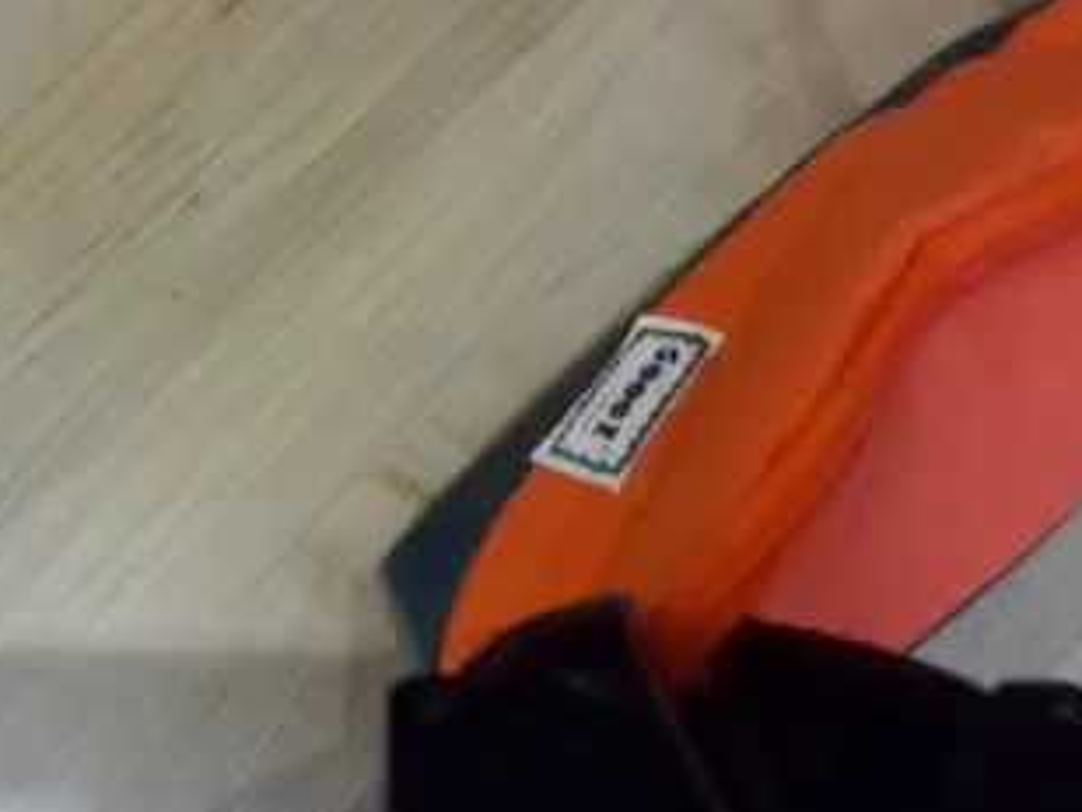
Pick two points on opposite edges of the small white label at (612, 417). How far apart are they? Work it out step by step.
Real size ≈ 3.5 cm
Opposite edges: (573, 475), (679, 323)
Apparent size = sqrt((679 - 573)^2 + (475 - 323)^2) = 185 px
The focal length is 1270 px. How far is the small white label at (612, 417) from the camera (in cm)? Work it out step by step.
Depth = focal length * real size / apparent size = 1270 * 3.5 / 185 = 24.0 cm
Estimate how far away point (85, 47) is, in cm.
28.7
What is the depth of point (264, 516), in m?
0.27
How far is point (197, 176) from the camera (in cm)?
28.3
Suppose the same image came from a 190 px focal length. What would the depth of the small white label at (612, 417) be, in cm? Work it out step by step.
Depth = focal length * real size / apparent size = 190 * 3.5 / 185 = 3.6 cm
